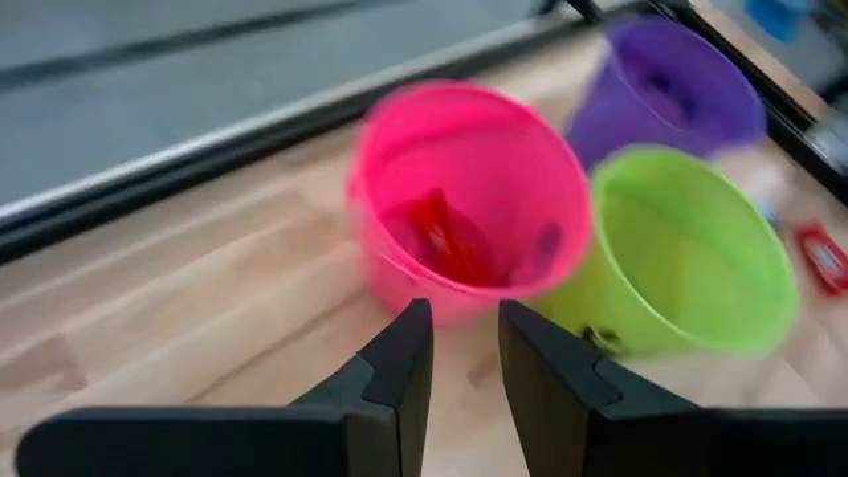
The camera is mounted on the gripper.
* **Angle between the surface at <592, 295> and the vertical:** 9 deg
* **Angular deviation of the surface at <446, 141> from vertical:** 14 deg
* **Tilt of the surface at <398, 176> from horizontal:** 65 deg
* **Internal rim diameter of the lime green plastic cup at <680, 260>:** 5.5in
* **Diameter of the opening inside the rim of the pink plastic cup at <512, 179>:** 5.5in
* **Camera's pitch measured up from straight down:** 30 deg
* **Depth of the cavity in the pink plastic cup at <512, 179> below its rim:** 4.3in
